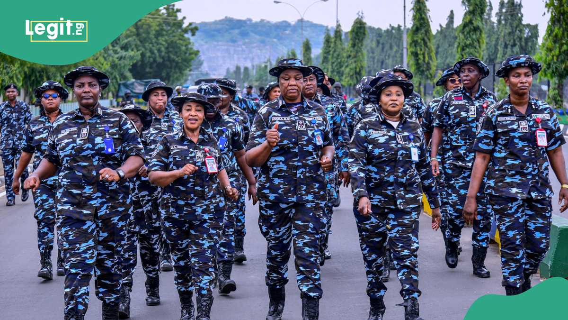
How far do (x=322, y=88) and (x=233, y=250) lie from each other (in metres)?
3.65

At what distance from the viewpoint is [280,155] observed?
21.1 feet

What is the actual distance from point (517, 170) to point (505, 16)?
47.4 m

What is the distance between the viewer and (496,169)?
21.5 feet

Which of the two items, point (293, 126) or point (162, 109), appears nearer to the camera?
point (293, 126)

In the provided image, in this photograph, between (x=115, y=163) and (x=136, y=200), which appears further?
(x=136, y=200)

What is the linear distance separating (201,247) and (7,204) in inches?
377

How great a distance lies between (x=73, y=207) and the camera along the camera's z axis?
235 inches

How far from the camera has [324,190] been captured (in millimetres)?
6512

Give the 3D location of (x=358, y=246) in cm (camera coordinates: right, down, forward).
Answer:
(102, 118, 1016)

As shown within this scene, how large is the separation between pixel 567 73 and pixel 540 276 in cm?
637

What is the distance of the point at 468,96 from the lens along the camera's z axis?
855 cm

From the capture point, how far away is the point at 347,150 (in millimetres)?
7930

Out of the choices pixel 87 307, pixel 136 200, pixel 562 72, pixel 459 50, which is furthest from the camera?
pixel 459 50

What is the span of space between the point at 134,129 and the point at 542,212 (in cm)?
356

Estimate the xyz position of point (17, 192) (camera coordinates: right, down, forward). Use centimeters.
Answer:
(-260, 32, 724)

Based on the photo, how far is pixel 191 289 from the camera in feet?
21.4

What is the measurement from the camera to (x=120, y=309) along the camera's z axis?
6.85 metres

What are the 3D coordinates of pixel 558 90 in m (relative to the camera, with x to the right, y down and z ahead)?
(5.97, -1.50, 16.16)

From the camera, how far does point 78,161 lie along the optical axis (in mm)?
6027

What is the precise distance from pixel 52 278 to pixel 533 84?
3491cm

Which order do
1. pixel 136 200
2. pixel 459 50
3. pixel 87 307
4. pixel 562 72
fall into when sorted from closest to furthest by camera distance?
pixel 87 307
pixel 136 200
pixel 562 72
pixel 459 50

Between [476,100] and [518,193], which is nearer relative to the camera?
[518,193]
